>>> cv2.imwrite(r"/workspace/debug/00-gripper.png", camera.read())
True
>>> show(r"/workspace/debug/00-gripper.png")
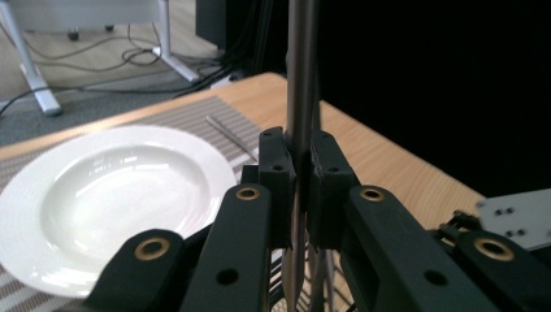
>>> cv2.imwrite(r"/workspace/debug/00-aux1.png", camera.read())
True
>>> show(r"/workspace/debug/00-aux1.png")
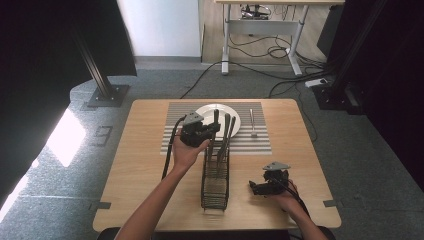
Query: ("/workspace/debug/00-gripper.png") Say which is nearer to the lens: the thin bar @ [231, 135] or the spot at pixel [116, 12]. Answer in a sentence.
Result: In the depth comparison of the thin bar @ [231, 135] and the spot at pixel [116, 12], the closer one is the thin bar @ [231, 135].
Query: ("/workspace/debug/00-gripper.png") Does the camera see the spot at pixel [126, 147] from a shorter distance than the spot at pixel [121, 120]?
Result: yep
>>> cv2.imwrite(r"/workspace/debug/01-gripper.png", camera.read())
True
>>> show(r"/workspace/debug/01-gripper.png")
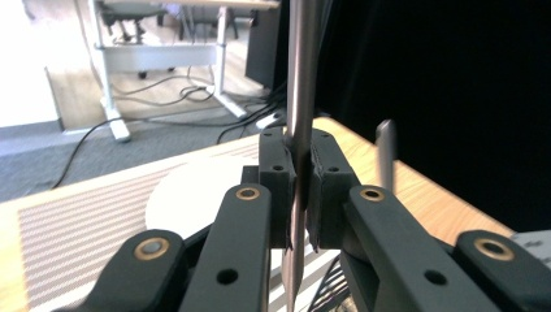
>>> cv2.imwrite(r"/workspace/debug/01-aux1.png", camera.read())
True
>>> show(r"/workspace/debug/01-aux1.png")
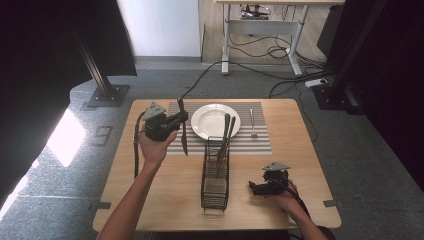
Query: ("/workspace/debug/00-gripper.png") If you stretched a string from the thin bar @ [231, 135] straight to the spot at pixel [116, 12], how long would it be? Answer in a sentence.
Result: Taking depth into account, the thin bar @ [231, 135] and the spot at pixel [116, 12] are 168.3 centimetres apart.
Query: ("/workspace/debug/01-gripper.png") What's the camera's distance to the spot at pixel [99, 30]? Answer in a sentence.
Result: In camera coordinates, the spot at pixel [99, 30] has a depth of 153.0 centimetres.
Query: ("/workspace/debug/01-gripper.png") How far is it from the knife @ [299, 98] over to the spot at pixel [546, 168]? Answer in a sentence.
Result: The estimated distance from the spot at pixel [546, 168] to the knife @ [299, 98] is 119.5 centimetres.
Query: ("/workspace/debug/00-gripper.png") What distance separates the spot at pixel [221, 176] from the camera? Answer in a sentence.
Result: The estimated depth of the spot at pixel [221, 176] from the camera is 31.8 centimetres.
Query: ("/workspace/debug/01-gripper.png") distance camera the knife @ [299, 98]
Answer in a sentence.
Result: The knife @ [299, 98] sits 8.6 centimetres from the camera.
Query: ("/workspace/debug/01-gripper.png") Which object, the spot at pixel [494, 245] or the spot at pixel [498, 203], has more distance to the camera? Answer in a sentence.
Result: Between the spot at pixel [498, 203] and the spot at pixel [494, 245], the one that lies farther from the camera is the spot at pixel [498, 203].
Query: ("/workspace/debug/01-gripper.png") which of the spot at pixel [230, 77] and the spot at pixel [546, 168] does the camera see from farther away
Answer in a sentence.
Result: Comparing the spot at pixel [230, 77] with the spot at pixel [546, 168], the object at greater depth is the spot at pixel [230, 77].
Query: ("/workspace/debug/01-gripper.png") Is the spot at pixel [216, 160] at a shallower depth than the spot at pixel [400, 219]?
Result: nope
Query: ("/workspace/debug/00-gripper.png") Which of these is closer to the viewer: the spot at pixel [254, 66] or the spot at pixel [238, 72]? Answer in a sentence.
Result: Of the spot at pixel [254, 66] and the spot at pixel [238, 72], the one in front from the camera's view is the spot at pixel [254, 66].
